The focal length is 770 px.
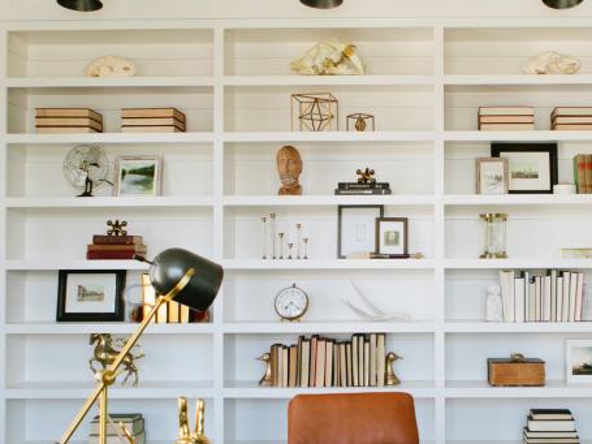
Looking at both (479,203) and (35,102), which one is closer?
(479,203)

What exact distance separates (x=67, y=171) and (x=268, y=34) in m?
1.16

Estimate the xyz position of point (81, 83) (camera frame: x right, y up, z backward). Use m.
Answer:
(-0.95, 0.62, -3.75)

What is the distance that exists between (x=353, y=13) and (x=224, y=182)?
97 centimetres

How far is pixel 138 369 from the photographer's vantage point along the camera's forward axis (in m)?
3.90

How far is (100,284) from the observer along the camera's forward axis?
3.85 m

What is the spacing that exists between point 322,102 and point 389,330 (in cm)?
111

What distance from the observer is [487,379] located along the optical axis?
3638 mm

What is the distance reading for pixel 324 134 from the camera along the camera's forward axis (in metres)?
3.50

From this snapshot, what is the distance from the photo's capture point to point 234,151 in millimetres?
3848

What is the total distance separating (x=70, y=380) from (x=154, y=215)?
0.90 metres

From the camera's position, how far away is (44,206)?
12.3ft

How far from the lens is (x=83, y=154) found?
3920mm

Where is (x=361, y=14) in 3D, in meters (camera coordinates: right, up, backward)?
(0.30, 0.93, -3.55)

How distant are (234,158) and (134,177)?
1.56 feet

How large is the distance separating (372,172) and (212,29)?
974 millimetres

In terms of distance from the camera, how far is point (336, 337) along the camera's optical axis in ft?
12.5

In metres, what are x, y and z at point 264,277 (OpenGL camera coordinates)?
(-0.14, -0.28, -3.85)

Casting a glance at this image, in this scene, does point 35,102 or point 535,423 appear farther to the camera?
point 35,102

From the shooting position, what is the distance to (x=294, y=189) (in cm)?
367
